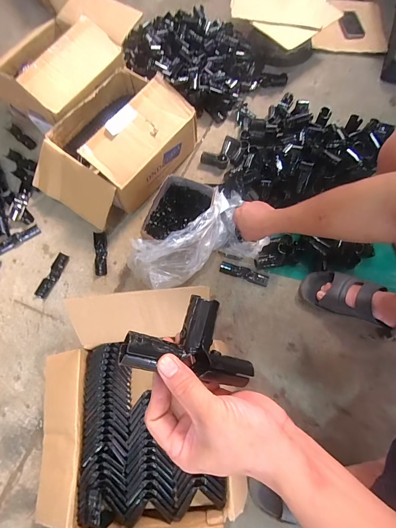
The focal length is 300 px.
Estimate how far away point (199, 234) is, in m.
0.682
